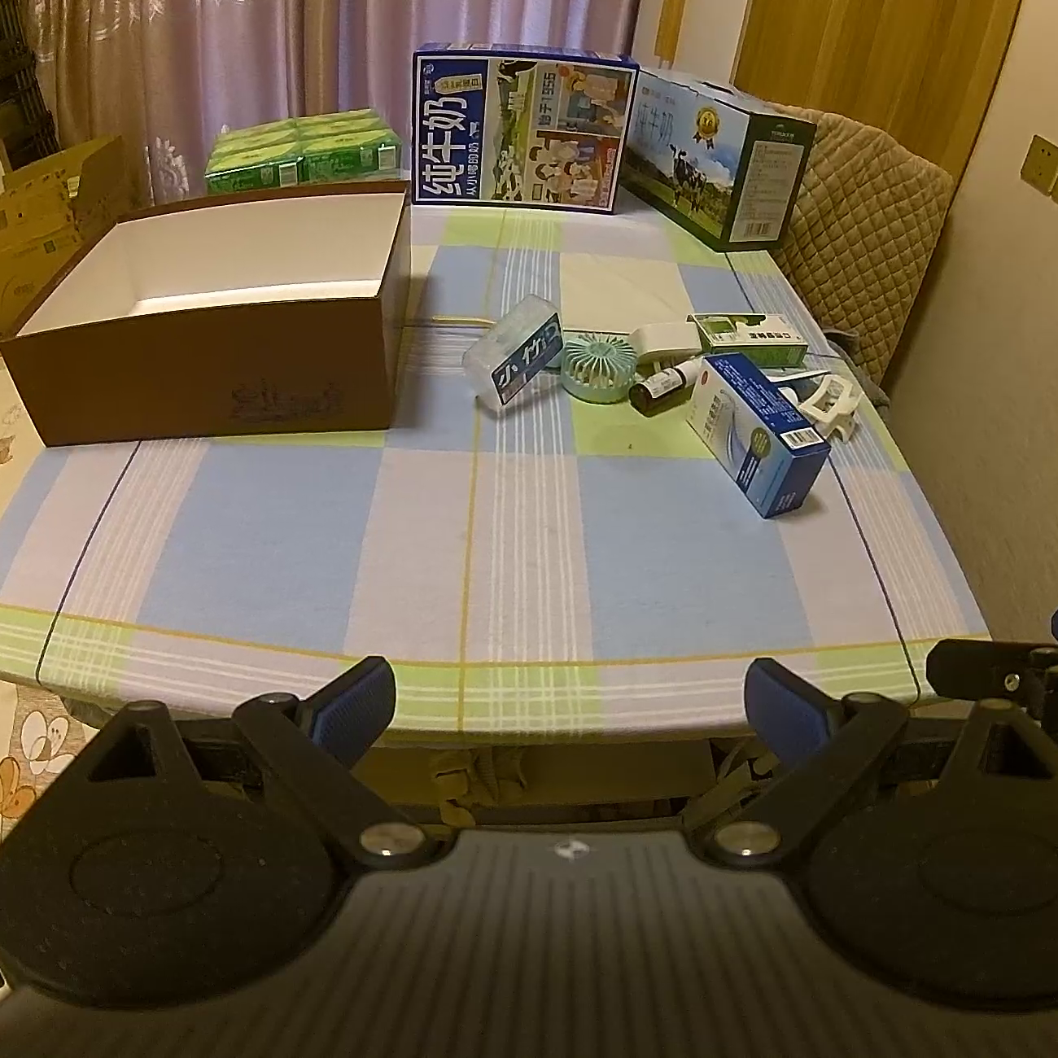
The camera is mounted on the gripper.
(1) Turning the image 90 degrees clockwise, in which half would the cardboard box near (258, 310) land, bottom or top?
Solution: Top
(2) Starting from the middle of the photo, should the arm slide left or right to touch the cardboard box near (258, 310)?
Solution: Left
